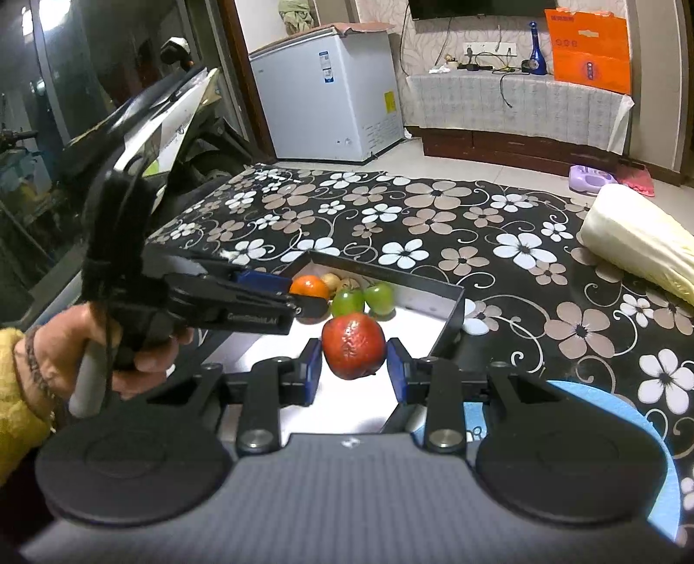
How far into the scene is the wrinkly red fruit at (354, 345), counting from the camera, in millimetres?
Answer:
132 millimetres.
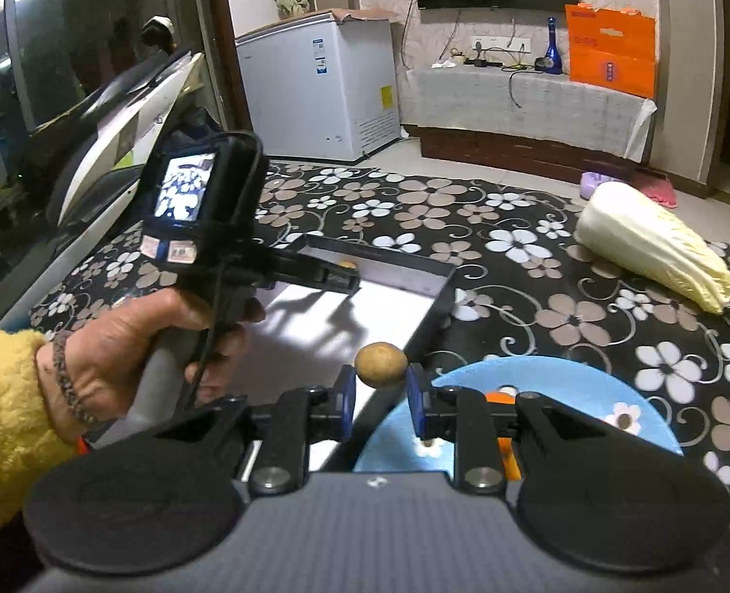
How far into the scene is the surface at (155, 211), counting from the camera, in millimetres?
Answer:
199 millimetres.
